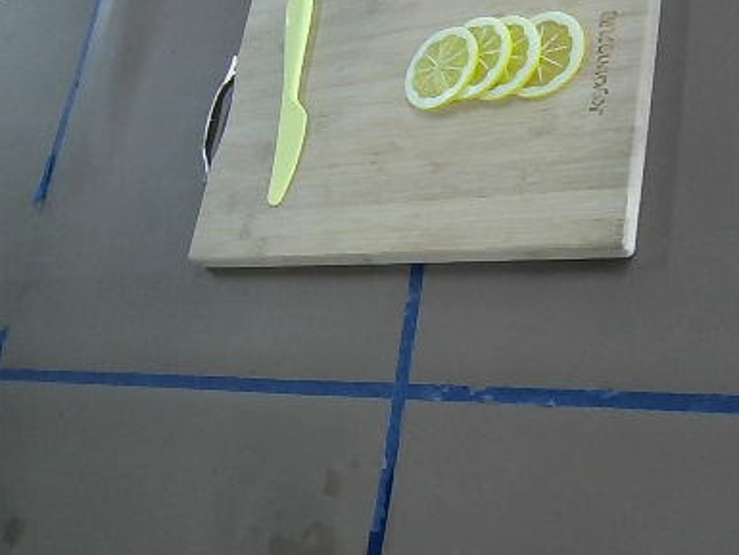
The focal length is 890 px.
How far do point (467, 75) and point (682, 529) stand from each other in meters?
0.30

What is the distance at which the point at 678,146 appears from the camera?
498 mm

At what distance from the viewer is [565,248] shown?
1.634 ft

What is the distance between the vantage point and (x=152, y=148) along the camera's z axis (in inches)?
29.71

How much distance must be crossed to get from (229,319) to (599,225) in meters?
0.28

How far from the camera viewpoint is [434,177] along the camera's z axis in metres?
0.56

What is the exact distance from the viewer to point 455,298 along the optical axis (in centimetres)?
54.4

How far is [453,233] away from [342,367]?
4.46 inches

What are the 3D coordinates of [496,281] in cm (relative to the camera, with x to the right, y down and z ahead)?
(7.7, 0.2, 53.2)

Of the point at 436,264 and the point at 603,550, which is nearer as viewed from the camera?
the point at 603,550

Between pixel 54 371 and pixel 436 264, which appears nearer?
pixel 436 264

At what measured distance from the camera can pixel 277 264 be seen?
2.031 feet

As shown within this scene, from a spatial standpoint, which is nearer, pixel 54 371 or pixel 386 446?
pixel 386 446

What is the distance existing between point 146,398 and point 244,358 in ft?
0.29

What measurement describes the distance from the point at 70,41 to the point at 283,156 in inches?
13.86

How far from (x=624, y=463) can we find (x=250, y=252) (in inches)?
11.90

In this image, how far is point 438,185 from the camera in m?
0.56

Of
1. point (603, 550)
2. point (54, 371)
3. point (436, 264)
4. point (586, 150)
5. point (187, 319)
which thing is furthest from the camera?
point (54, 371)

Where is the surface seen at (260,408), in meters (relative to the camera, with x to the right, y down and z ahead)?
(-0.072, 0.087, 0.598)

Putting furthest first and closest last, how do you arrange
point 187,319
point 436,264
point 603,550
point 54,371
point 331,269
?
point 54,371 → point 187,319 → point 331,269 → point 436,264 → point 603,550

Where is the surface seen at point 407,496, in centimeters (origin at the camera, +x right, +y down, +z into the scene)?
(2.2, 12.8, 51.4)

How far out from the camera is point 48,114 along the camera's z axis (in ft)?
2.81

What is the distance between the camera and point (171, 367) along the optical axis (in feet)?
2.15
